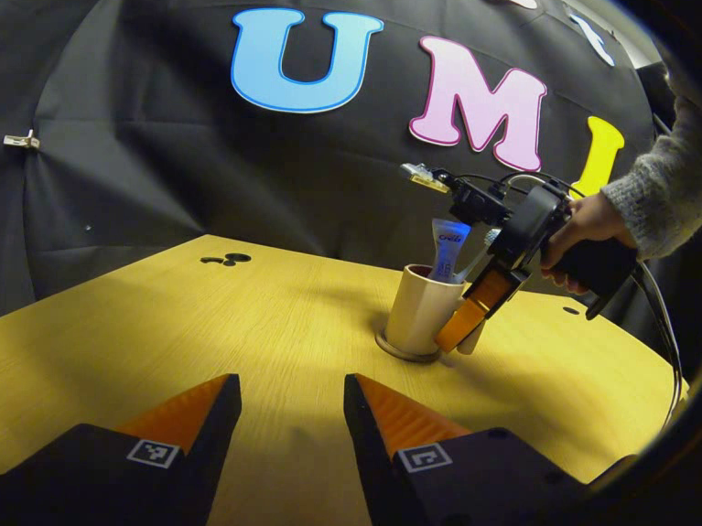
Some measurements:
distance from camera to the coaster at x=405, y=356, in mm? 336 millimeters
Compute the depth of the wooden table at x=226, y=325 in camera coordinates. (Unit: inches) 12.6 inches
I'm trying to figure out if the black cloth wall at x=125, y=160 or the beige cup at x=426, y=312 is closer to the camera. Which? the beige cup
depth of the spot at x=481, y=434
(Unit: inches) 3.2 inches
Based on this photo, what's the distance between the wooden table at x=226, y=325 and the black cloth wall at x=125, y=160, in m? 0.542 meters
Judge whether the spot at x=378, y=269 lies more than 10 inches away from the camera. yes
